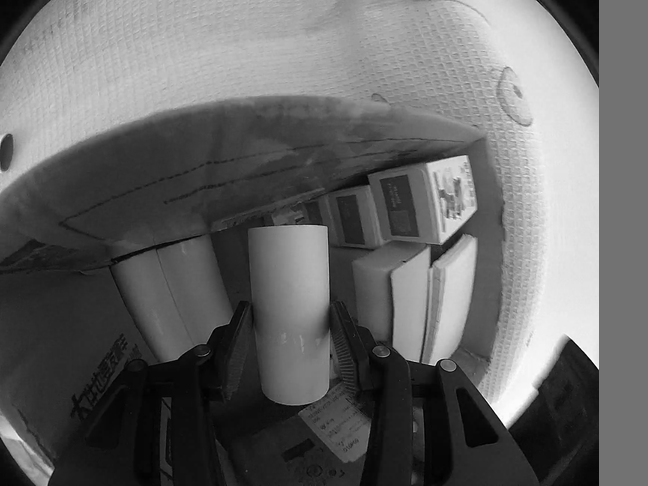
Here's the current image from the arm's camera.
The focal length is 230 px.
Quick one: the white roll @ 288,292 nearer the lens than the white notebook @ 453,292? yes
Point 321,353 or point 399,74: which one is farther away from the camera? point 399,74
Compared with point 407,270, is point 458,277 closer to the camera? no
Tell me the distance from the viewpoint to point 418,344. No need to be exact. 6 inches
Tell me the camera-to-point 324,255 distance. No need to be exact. 4 inches
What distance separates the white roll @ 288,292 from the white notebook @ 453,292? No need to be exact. 5 inches
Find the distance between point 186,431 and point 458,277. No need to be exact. 7 inches
